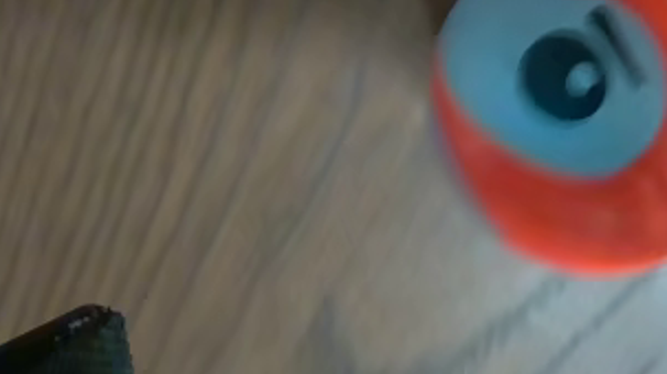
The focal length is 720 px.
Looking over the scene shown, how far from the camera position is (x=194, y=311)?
0.195 metres

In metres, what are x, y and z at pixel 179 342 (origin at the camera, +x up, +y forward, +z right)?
(-0.039, 0.200, -0.038)

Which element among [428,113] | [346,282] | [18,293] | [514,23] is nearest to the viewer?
[514,23]

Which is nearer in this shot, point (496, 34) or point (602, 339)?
point (496, 34)

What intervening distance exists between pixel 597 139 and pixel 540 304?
86mm

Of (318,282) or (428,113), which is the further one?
(318,282)

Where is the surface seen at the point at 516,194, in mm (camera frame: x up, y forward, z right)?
(-1, 104, 27)

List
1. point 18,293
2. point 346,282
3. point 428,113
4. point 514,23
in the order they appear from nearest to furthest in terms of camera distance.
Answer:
point 514,23
point 428,113
point 346,282
point 18,293

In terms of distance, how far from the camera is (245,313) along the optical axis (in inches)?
7.54

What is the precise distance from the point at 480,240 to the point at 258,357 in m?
0.068

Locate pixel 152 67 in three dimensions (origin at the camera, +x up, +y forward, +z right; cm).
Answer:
(2.8, 16.9, -4.0)

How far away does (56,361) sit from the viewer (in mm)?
91

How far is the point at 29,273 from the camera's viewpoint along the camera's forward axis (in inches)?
7.91

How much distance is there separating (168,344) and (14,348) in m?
0.112

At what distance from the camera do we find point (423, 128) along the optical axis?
160 millimetres

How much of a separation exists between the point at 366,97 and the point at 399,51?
13mm

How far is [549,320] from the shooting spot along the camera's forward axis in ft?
0.567

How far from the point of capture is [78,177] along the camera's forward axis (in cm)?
18.6

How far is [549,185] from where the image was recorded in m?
0.100

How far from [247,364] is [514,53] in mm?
127

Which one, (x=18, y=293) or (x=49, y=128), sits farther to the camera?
(x=18, y=293)

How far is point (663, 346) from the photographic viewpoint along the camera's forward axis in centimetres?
16.9

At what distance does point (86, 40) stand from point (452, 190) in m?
0.090
